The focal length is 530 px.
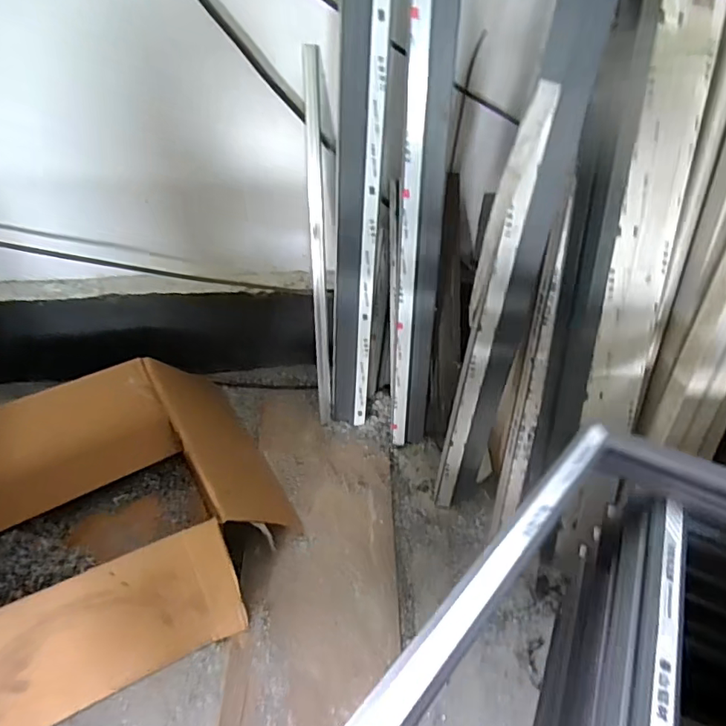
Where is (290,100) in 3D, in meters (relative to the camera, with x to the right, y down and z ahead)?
(-0.167, -0.618, 1.263)

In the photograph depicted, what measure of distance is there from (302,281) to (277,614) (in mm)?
930

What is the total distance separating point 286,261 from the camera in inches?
68.28

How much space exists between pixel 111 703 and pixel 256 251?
4.051 feet

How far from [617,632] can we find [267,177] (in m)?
1.503

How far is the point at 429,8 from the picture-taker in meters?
1.010

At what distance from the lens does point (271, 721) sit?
3.604ft

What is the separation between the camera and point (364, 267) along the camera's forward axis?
1.329 m

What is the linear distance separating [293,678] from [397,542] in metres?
0.395

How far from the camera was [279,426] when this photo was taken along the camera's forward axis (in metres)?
1.634

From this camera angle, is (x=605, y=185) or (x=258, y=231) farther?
(x=258, y=231)

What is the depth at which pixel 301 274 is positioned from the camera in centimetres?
165.2

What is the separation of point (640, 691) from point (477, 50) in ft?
4.271

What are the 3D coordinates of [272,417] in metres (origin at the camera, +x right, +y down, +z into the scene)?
(-0.276, 0.169, 1.653)

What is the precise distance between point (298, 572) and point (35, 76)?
4.748 feet

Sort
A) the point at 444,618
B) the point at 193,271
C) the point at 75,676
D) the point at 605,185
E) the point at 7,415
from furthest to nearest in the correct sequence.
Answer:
the point at 193,271
the point at 7,415
the point at 75,676
the point at 605,185
the point at 444,618

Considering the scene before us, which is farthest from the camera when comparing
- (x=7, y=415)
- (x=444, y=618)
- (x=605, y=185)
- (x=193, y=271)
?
(x=193, y=271)

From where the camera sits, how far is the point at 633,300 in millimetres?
1029

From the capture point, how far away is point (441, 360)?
1.543 meters

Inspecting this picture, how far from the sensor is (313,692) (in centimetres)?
114.2

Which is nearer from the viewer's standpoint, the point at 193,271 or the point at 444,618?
the point at 444,618

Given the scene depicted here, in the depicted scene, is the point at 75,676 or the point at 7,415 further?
the point at 7,415

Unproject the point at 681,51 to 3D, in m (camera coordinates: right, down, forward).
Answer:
(0.533, -0.520, 0.861)
